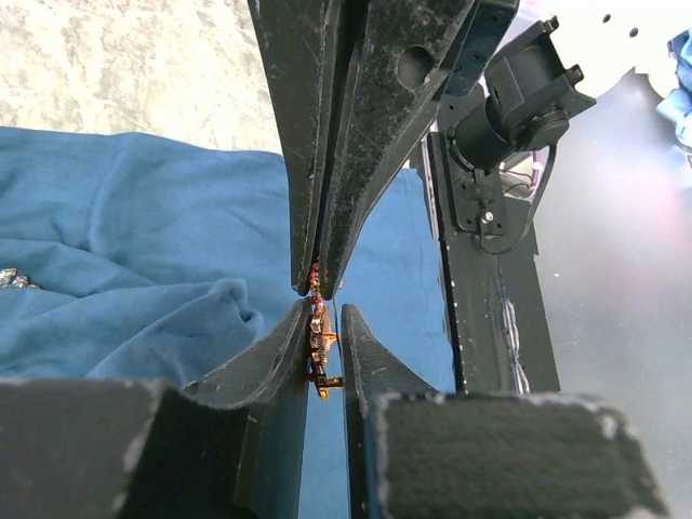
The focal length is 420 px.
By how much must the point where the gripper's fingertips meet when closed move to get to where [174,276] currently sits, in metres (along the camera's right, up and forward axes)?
(-0.118, 0.007, 0.159)

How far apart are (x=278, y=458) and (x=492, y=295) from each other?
0.39m

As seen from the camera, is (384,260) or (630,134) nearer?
(384,260)

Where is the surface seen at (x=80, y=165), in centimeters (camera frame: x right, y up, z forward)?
(-19.6, 7.2, 31.1)

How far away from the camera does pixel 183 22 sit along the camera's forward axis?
0.39 meters

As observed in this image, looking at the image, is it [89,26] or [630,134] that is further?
[630,134]

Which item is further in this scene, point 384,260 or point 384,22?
point 384,260

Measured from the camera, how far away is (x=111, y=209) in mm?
302

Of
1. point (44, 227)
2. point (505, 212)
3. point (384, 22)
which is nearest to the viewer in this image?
point (384, 22)

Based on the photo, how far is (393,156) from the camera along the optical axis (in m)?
0.11

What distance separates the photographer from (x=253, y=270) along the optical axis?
0.34m

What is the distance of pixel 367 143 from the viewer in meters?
0.10

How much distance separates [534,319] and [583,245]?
13.8 cm

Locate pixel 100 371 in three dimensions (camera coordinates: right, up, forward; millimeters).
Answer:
(-102, -46, 175)

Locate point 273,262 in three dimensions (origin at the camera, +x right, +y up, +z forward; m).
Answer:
(-0.058, 0.000, 0.345)

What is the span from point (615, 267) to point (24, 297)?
588mm

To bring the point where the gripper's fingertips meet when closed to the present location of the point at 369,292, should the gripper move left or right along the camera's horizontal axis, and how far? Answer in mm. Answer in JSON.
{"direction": "right", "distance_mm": 27}

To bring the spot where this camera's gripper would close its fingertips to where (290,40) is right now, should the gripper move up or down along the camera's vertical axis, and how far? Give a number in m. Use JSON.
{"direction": "up", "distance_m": 0.064}

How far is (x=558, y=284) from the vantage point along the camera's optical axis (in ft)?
1.54

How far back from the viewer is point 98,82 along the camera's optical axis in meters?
0.34

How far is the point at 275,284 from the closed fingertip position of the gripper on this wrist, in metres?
0.19

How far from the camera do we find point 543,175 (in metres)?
0.41

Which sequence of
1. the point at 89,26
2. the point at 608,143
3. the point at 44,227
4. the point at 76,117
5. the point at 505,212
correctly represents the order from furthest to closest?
the point at 608,143, the point at 505,212, the point at 89,26, the point at 76,117, the point at 44,227

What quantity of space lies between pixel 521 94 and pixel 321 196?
313 mm

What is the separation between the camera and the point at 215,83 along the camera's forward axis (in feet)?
1.25

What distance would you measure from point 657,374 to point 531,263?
209mm

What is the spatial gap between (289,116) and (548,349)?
41.9 cm
